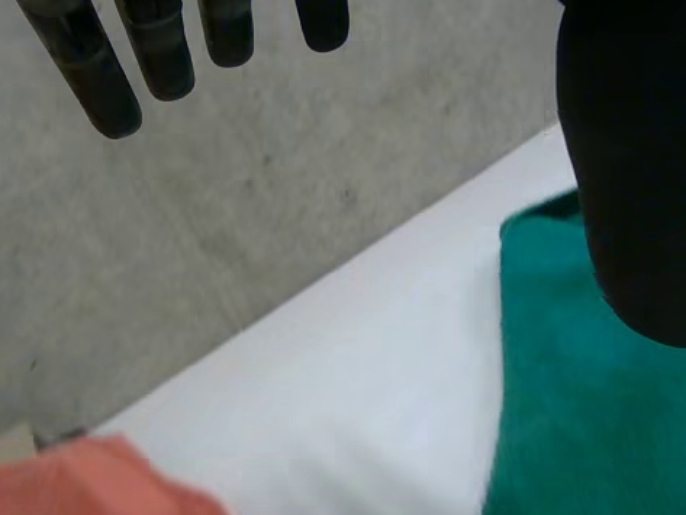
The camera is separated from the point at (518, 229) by 45.9 cm.
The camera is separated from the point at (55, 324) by 61.3 cm.
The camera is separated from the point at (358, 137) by 76.0 cm.
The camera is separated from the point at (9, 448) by 45.1 cm.
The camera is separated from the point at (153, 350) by 65.9 cm.
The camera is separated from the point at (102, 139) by 62.3 cm.
